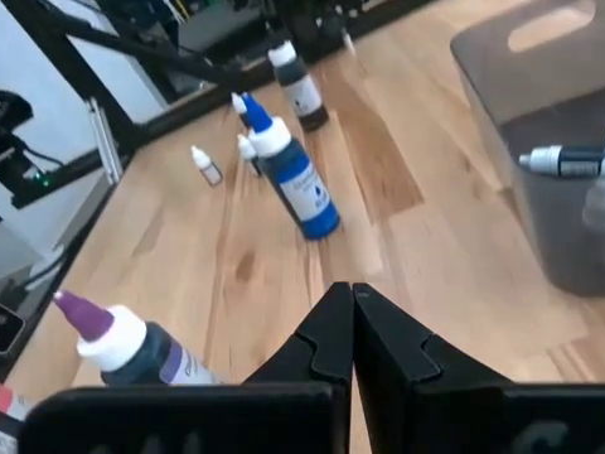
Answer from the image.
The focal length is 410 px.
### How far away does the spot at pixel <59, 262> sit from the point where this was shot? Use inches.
Close to 20.3 inches.

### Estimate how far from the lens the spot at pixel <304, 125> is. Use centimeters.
47.4 centimeters or so.

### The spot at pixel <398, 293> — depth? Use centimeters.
24.9 centimeters.

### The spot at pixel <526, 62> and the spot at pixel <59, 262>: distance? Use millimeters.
Just about 543 millimeters.

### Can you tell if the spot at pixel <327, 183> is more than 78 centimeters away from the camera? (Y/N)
N.

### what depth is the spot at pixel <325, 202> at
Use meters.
0.312 meters from the camera.

